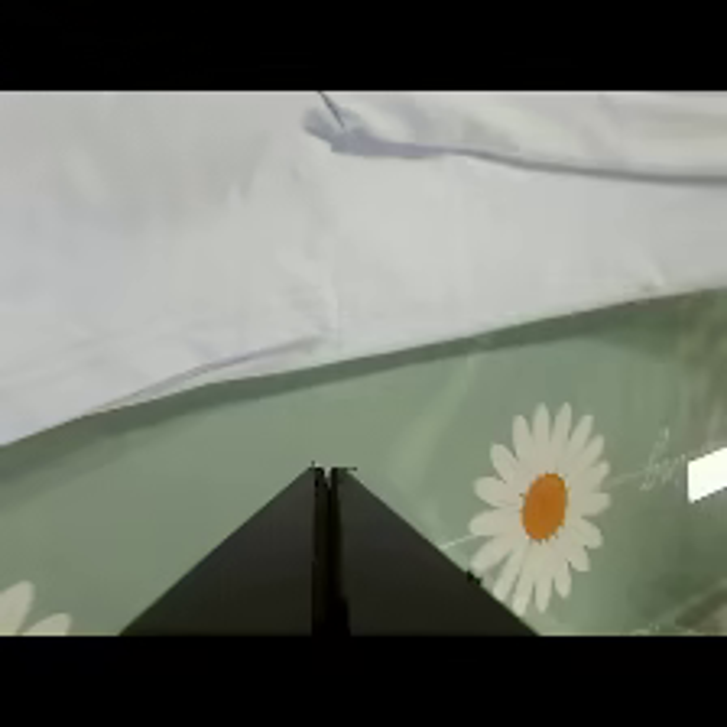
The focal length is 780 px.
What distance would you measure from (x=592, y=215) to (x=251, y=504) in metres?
0.26

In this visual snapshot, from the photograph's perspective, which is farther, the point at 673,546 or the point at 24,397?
the point at 673,546

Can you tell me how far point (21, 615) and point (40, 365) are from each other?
0.09 metres

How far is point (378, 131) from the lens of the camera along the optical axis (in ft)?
1.14

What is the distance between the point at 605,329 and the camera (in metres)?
0.46

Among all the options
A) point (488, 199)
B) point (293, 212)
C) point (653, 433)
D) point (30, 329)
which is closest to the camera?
point (30, 329)

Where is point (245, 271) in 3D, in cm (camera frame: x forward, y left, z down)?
(31.3, 3.7, -4.2)

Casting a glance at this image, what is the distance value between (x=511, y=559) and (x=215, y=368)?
21.4 centimetres

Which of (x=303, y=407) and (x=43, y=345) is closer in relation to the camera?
(x=43, y=345)

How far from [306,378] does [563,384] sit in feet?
0.58

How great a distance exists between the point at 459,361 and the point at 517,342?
0.145ft

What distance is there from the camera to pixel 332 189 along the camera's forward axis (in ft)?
1.10

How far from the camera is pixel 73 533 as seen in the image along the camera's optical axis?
0.28 metres

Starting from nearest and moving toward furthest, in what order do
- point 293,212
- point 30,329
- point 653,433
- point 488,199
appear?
point 30,329 < point 293,212 < point 488,199 < point 653,433

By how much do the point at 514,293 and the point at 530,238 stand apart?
0.103ft

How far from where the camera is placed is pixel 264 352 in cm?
32.2

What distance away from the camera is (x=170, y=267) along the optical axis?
0.29 meters

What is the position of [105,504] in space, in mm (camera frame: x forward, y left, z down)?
(286, 85, 47)

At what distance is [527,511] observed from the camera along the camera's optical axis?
433mm

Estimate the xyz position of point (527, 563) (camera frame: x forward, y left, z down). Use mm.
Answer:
(437, -106, 105)

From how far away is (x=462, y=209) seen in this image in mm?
382

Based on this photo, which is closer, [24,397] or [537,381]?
[24,397]

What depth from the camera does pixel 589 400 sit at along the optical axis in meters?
0.46
